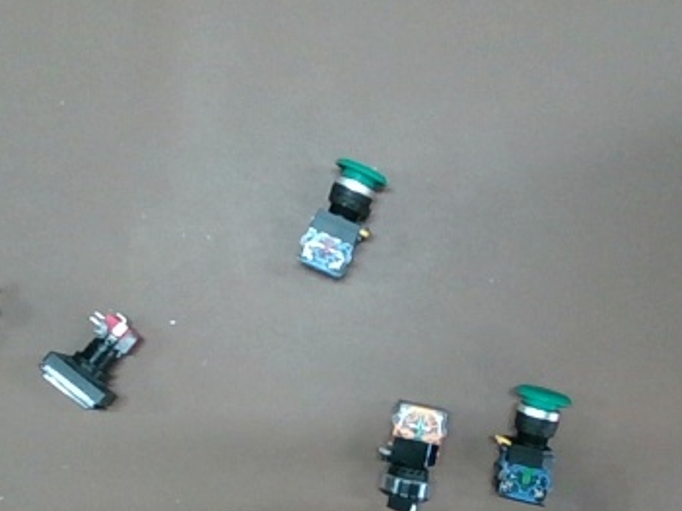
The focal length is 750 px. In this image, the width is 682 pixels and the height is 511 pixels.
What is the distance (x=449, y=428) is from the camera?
0.53 metres

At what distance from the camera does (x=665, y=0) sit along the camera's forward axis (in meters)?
0.55

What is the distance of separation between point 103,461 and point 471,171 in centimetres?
33.6

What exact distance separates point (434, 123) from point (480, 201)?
0.212ft

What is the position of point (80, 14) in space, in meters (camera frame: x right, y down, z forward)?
(-0.188, -0.173, 0.560)

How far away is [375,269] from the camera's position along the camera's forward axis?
0.54 metres

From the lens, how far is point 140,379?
0.54 m

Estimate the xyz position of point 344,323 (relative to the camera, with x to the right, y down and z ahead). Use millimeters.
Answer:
(3, 49, 536)

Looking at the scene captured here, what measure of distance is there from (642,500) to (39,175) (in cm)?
49.2

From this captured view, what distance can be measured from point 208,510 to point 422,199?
271 mm

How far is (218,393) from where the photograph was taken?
53.3 centimetres

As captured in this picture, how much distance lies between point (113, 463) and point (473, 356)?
270 mm

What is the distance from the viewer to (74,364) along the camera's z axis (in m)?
0.51

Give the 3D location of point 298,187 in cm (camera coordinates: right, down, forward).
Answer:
(-3.1, -4.7, 54.6)

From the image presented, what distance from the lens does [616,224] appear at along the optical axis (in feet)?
1.77

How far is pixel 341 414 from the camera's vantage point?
53.0 cm

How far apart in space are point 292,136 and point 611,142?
22.6 cm

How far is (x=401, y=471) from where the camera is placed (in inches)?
19.92
